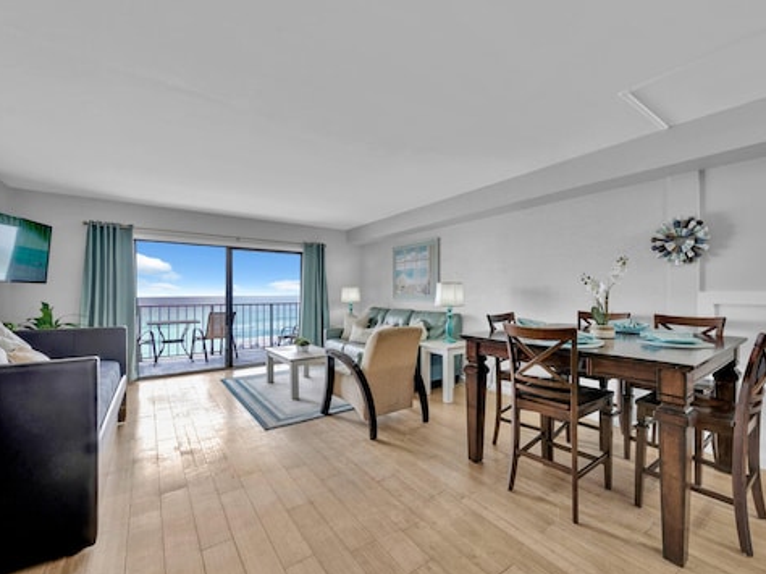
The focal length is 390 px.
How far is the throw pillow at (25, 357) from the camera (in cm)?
233.4
